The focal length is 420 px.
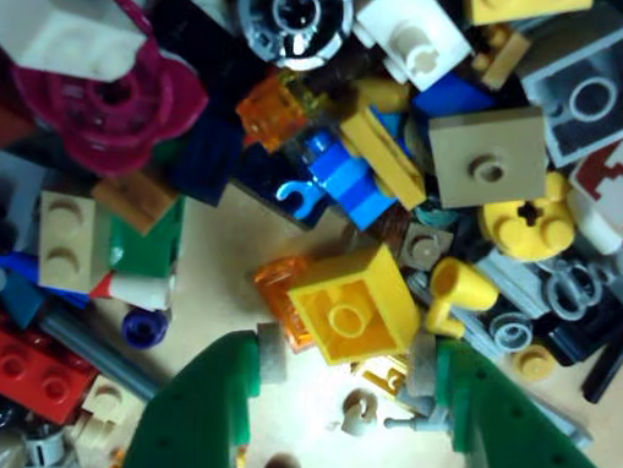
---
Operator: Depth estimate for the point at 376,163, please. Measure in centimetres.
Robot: ~7.2 cm
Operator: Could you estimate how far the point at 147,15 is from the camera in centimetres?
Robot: ~7.4 cm
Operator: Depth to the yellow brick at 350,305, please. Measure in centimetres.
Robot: ~8.2 cm
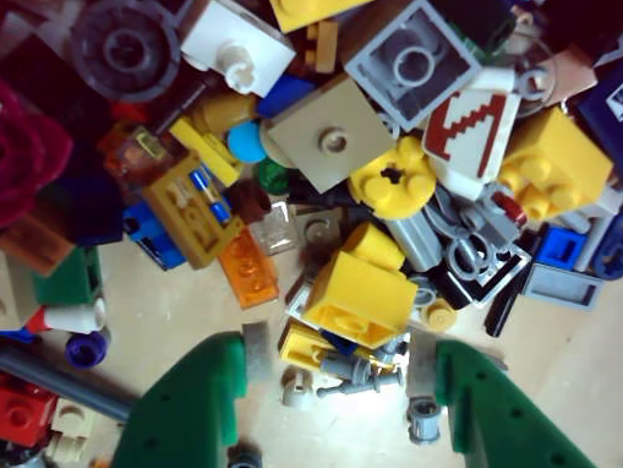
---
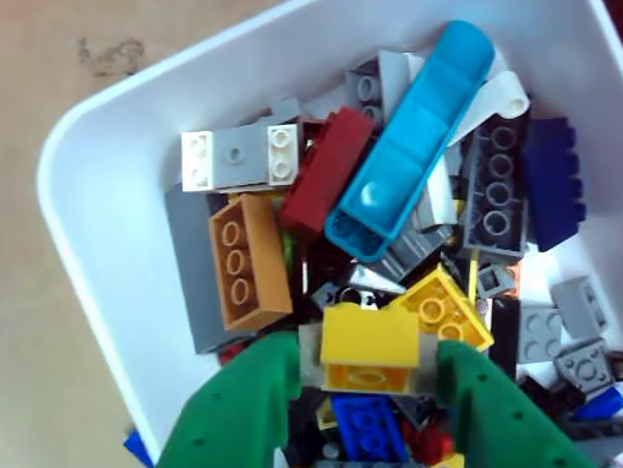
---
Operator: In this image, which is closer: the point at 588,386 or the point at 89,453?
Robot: the point at 588,386
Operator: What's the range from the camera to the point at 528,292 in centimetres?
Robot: ~16.7 cm
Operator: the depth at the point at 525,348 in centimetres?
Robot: ~16.3 cm
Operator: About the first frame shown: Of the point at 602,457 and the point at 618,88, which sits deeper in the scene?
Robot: the point at 602,457
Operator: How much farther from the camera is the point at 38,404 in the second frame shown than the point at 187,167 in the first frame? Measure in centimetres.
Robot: 2.5 cm
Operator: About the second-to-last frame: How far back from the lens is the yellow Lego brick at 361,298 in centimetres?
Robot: ~8.7 cm
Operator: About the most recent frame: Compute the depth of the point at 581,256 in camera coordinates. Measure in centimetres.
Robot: ~16.4 cm
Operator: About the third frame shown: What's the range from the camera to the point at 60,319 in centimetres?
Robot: ~19.1 cm
